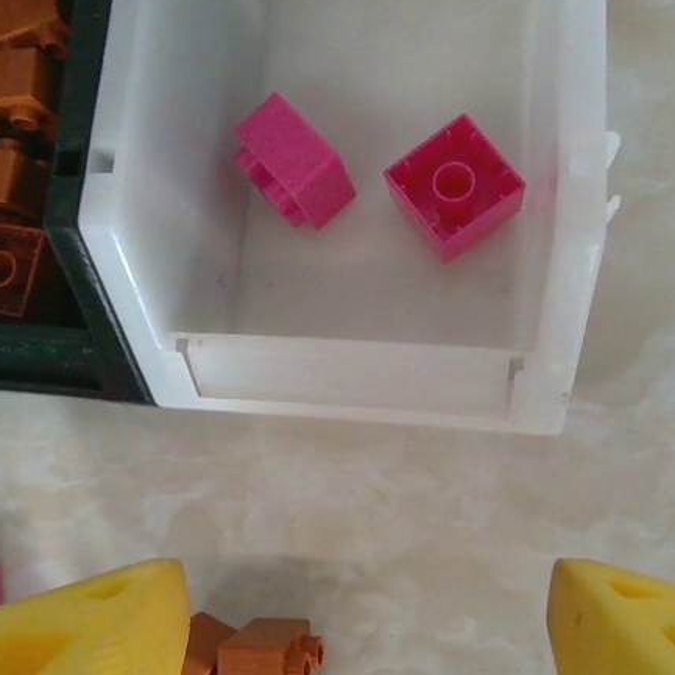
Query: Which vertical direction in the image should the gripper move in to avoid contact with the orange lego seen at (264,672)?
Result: Up
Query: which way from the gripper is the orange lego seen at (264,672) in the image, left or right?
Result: Left
